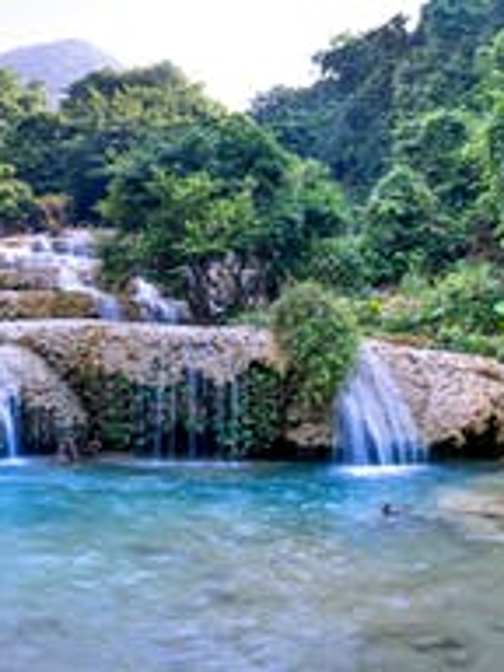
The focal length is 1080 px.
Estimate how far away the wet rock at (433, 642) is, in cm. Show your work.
Opposite edges: (410, 645), (461, 641)
True size: about 26.2 cm
Size in pixels = sqrt((461 - 410)^2 + (645 - 641)^2) = 51 px
Distance from the camera = focal length * true size / size in pixels = 1080 * 26.2 / 51 = 554.8 cm
